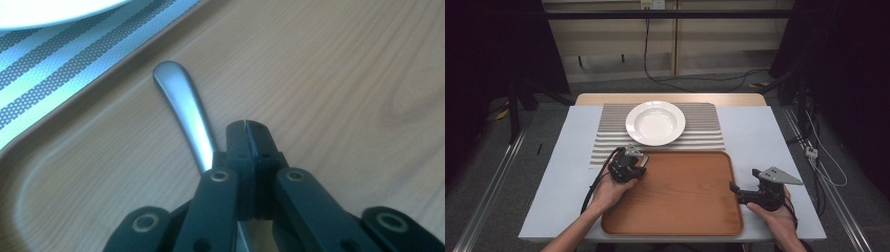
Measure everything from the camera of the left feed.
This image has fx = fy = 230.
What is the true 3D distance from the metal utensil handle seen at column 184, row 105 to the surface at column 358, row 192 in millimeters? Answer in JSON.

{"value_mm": 91}

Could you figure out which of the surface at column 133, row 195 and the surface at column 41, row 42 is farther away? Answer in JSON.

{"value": "surface at column 41, row 42"}

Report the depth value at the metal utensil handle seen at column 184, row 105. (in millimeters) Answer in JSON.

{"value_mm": 100}

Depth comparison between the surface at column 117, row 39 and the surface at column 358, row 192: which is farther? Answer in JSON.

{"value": "surface at column 117, row 39"}

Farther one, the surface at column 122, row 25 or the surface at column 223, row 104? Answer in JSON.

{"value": "surface at column 122, row 25"}

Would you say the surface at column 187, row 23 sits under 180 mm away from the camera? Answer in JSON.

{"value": true}

